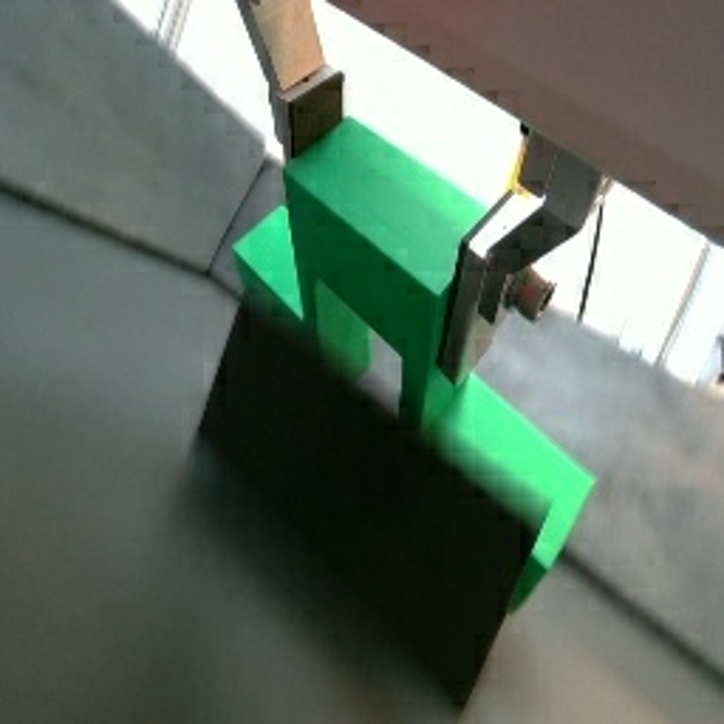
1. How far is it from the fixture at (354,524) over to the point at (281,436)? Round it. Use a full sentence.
A straight line from the fixture at (354,524) to the point at (281,436) would be 0.04 m long.
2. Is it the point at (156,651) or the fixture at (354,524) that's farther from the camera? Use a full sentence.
Between the point at (156,651) and the fixture at (354,524), the one lying at greater depth is the fixture at (354,524).
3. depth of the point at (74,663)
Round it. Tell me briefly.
The point at (74,663) sits 0.08 m from the camera.
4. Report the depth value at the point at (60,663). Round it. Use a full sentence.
The point at (60,663) has a depth from the camera of 0.08 m.
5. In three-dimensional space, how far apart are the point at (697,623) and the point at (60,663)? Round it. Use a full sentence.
The distance separating the point at (697,623) and the point at (60,663) is roughly 0.36 m.
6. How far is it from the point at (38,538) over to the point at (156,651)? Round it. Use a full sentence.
The 3D distance between the point at (38,538) and the point at (156,651) comes to 0.03 m.
